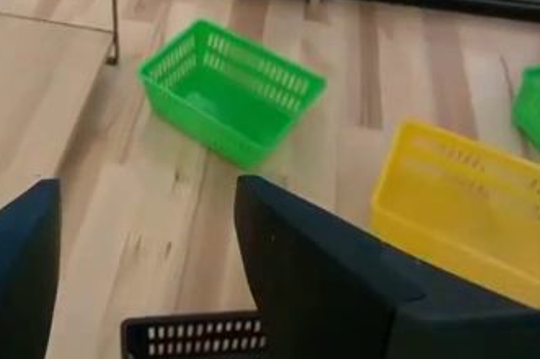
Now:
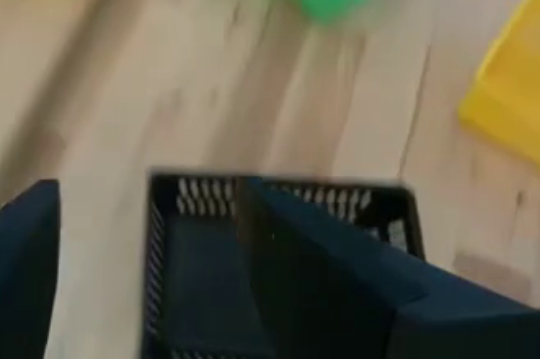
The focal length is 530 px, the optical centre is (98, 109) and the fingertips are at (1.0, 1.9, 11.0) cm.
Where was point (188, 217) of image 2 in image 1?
out of view
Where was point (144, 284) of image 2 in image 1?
out of view
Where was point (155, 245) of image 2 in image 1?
out of view
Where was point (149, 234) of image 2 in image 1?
out of view
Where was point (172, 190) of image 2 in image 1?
[142, 337]
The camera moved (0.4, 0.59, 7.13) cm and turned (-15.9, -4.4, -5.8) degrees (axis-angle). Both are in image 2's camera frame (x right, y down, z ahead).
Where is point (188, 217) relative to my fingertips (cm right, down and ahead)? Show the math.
In image 1: out of view, so can't triangulate
Estimated depth ≈ 36.1 cm
Right of the camera = (x - centre x) · depth / focal length = (188 - 98) · 36.1 / 530 = 6.1 cm
Down from the camera = (y - centre y) · depth / focal length = (217 - 109) · 36.1 / 530 = 7.4 cm
Offset = (right, down, depth) - fingertips = (6.1, 7.4, 36.1) - (1.0, 1.9, 11.0) = (5.1, 5.5, 25.1) cm
Between the fingers? no
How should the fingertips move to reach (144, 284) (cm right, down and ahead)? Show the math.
In image 1: out of view, so can't triangulate
Estimated depth ≈ 31.5 cm
Right of the camera = (x - centre x) · depth / focal length = (144 - 98) · 31.5 / 530 = 2.7 cm
Down from the camera = (y - centre y) · depth / focal length = (284 - 109) · 31.5 / 530 = 10.4 cm
Offset = (right, down, depth) - fingertips = (2.7, 10.4, 31.5) - (1.0, 1.9, 11.0) = (1.7, 8.5, 20.5) cm
Between the fingers? no
